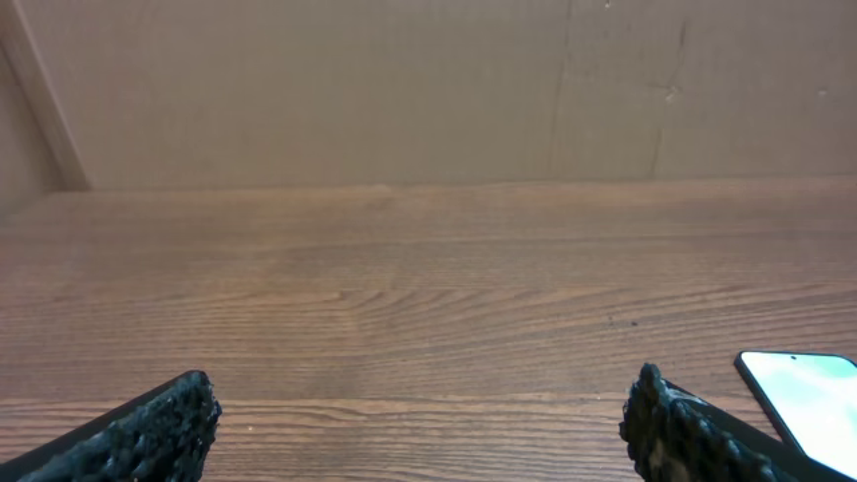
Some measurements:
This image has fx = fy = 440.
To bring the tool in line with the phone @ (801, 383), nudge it right.
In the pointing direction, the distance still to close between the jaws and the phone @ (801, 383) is 14.8 cm.
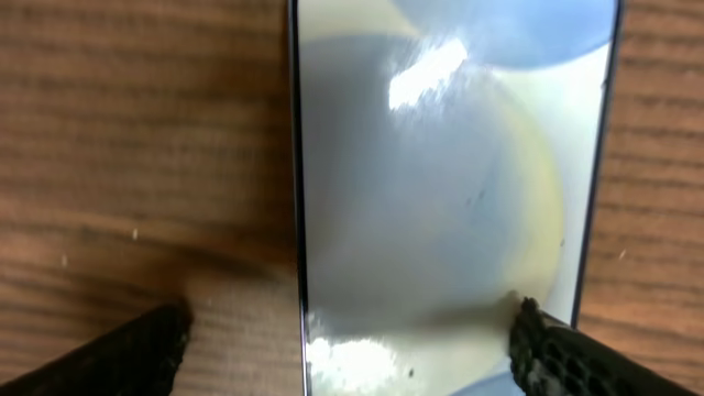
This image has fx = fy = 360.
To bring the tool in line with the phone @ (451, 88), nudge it right.
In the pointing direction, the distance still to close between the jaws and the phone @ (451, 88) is 1.3 cm.
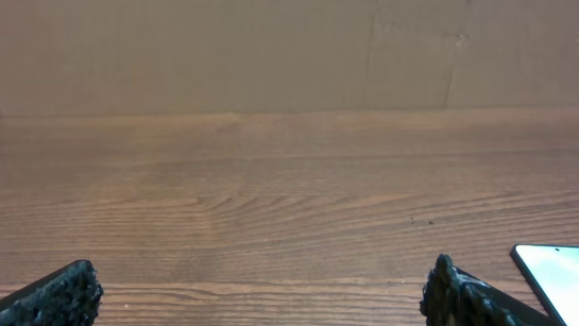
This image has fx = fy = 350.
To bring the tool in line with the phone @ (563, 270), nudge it right.
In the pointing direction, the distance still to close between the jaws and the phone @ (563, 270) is 15.1 cm.
